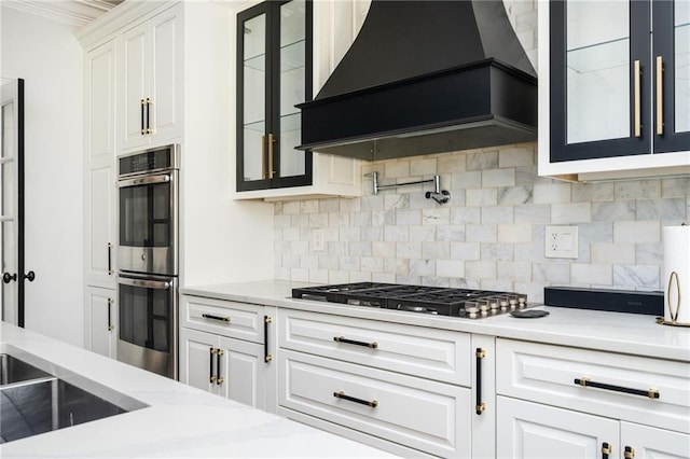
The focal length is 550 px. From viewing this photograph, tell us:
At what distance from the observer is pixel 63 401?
1.21m

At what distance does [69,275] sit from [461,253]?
109 inches

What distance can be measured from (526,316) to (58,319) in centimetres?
325

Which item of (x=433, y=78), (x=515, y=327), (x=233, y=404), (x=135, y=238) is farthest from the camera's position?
(x=135, y=238)

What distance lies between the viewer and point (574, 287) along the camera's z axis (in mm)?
2180

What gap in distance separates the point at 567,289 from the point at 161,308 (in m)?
2.16

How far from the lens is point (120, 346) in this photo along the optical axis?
3473 mm

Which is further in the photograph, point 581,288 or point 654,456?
point 581,288

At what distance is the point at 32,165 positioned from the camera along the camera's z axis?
371 cm

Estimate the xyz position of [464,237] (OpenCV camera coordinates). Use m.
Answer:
(0.55, 0.04, 2.55)

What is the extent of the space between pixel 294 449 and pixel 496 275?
1824mm

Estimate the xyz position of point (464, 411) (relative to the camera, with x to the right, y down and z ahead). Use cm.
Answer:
(39, 59, 179)

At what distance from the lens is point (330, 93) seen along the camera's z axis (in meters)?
2.46

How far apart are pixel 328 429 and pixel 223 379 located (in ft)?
2.44

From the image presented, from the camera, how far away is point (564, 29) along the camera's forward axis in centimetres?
191

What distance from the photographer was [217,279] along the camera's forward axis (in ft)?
10.4

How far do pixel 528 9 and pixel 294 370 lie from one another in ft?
6.06

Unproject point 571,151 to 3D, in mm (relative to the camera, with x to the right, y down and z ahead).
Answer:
(778, -268, 1892)

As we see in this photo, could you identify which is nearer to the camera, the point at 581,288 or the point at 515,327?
the point at 515,327

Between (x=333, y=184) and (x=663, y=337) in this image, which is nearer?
(x=663, y=337)

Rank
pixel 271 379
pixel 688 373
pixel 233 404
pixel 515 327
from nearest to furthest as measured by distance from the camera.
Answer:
pixel 233 404 < pixel 688 373 < pixel 515 327 < pixel 271 379

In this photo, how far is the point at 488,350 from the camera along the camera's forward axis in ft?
5.67

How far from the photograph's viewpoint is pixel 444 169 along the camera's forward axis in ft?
8.61
